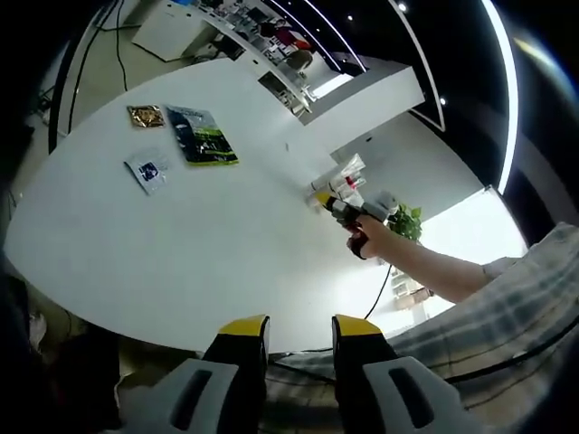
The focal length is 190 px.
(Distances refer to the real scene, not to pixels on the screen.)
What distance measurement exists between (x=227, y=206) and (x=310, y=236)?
227 mm

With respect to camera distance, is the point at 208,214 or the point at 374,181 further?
the point at 374,181

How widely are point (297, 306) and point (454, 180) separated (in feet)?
10.048

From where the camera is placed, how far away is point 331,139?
108.57 inches

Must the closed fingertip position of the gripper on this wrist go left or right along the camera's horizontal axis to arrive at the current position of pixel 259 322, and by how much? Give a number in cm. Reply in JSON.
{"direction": "left", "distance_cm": 1.9}

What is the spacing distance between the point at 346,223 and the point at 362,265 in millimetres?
323

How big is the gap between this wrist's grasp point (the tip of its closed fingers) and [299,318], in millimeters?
185

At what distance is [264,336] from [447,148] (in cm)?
360.2

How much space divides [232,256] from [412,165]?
10.611 feet

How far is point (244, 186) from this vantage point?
0.325 meters

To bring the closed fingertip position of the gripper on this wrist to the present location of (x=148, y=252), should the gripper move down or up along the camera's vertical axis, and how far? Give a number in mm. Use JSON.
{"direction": "up", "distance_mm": 27}

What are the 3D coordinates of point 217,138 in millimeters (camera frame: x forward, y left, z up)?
(312, 153, 172)

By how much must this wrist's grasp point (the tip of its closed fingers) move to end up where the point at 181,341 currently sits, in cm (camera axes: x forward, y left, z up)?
(0.8, 10.7, -5.5)

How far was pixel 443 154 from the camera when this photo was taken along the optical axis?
2276 mm

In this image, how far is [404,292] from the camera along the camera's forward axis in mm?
1061

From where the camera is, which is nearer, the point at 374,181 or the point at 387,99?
the point at 387,99

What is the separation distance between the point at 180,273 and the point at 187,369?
5.68 inches

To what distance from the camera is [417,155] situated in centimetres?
256.7

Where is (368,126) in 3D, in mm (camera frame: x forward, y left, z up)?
(2555, -1113, 1629)

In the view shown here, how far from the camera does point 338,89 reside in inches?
95.56

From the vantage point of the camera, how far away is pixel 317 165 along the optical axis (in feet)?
2.671

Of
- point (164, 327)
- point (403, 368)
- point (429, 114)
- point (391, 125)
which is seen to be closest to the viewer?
point (403, 368)

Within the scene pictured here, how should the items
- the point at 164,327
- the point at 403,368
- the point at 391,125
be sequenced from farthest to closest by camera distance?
the point at 391,125 > the point at 164,327 > the point at 403,368

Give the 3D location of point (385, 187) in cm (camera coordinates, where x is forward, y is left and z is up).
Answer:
(276.5, -139.3, 66.3)

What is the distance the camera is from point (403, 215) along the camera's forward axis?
1082mm

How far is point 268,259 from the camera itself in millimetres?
291

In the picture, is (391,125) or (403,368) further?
(391,125)
